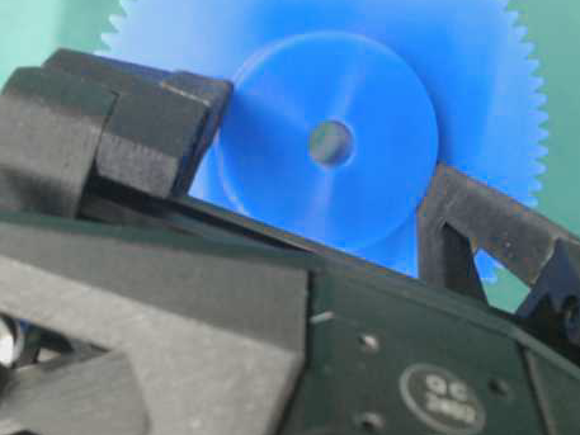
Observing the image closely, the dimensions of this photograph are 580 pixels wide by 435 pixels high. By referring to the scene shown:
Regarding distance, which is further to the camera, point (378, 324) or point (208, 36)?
point (208, 36)

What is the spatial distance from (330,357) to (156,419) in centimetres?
2.1

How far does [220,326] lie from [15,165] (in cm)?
4.5

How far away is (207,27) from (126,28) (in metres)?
0.017

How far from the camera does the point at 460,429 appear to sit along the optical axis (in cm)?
8.9

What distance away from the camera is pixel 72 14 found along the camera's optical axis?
28.6cm

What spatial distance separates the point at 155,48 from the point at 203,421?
10.5 centimetres

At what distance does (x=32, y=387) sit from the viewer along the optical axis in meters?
0.101

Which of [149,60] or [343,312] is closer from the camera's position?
[343,312]

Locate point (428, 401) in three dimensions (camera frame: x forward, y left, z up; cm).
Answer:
(9.1, -1.5, -2.0)

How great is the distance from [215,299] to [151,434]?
1.7 centimetres

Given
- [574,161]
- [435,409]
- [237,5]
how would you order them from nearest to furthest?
[435,409] → [237,5] → [574,161]

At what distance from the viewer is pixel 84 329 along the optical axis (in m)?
0.096

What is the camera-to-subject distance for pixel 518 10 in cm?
28.2

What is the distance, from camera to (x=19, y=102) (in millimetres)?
120

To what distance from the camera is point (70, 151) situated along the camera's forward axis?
119mm

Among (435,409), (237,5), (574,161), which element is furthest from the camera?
(574,161)

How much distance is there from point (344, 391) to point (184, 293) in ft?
0.073

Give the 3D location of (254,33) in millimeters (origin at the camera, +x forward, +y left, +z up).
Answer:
(176, 8, 39)

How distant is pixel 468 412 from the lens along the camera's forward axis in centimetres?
9.2

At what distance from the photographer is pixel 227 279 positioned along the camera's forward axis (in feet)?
0.330

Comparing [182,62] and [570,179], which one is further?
[570,179]

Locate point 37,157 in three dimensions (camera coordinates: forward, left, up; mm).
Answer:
(119, 36, 9)
